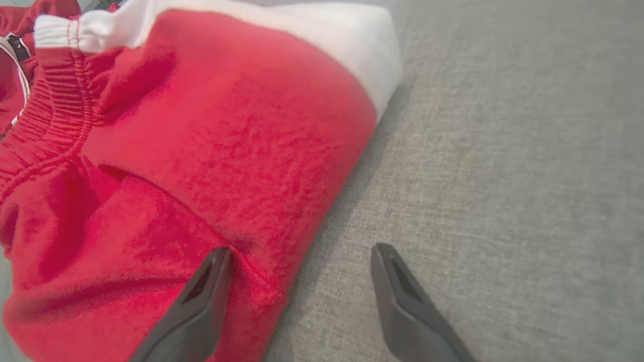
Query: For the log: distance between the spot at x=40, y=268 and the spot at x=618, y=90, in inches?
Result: 7.1in
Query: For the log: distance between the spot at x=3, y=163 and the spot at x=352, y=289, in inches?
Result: 5.8in
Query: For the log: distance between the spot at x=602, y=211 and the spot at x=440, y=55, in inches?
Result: 2.7in
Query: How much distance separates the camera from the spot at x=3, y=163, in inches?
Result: 5.2in
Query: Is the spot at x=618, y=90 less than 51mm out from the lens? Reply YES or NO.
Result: NO
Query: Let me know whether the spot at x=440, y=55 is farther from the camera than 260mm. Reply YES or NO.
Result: NO
